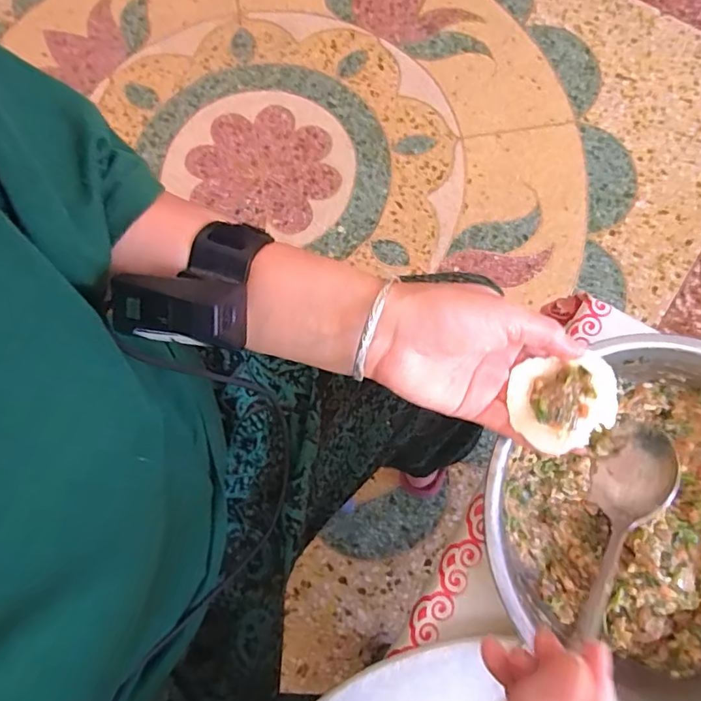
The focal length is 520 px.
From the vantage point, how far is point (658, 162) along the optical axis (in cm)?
112.4

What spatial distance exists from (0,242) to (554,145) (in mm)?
1190

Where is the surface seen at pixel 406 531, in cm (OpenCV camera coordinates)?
(11.1, 34.4, 96.5)

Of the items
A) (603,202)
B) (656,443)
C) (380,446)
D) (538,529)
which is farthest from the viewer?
(603,202)

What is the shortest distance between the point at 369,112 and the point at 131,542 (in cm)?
116.7

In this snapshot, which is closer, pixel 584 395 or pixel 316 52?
pixel 584 395

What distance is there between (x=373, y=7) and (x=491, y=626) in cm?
143.3

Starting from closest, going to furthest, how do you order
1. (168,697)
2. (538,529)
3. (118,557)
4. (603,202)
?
(118,557) → (538,529) → (168,697) → (603,202)

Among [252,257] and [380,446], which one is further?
[380,446]

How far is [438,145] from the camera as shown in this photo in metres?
1.200

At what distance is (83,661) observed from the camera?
0.273 m

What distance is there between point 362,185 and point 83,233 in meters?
0.961

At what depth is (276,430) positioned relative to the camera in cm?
49.3

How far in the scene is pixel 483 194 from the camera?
3.753 ft

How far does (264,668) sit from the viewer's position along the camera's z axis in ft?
1.599

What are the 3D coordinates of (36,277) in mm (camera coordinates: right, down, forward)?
(-140, -33, 259)

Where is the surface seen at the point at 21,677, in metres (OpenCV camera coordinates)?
(-0.138, 0.141, 0.240)

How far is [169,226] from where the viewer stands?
1.026 ft

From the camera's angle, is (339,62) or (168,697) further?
(339,62)

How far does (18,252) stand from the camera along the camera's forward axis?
251 mm

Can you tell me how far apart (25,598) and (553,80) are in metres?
1.388

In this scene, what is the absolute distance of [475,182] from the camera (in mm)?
1160

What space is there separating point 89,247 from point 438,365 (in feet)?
0.639
